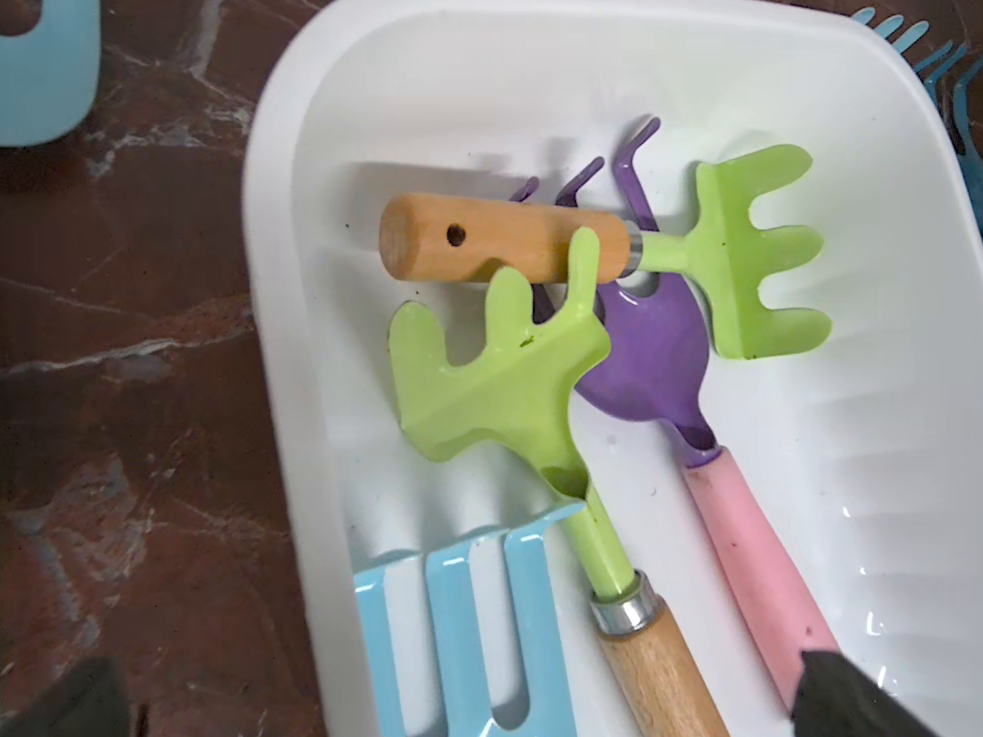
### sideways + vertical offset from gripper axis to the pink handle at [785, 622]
11.0 cm right, then 10.3 cm down

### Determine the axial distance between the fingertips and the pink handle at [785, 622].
9.5 cm

